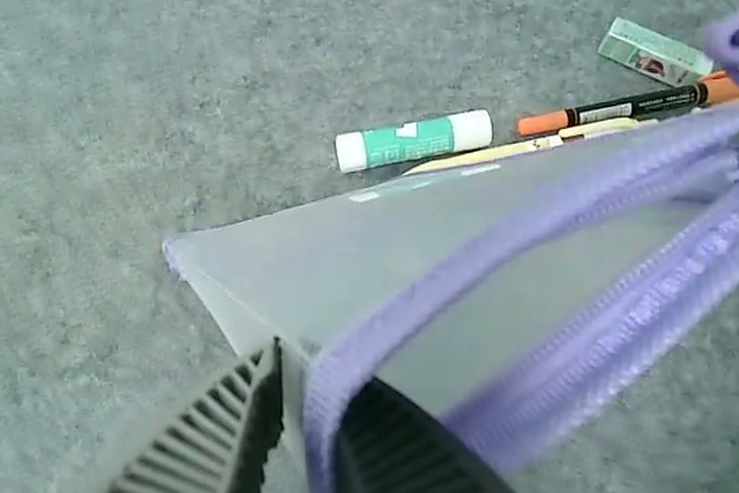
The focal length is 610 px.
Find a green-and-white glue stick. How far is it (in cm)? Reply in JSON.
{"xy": [466, 130], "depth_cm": 31.9}
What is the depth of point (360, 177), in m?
0.325
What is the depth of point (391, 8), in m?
0.372
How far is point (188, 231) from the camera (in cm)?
30.9
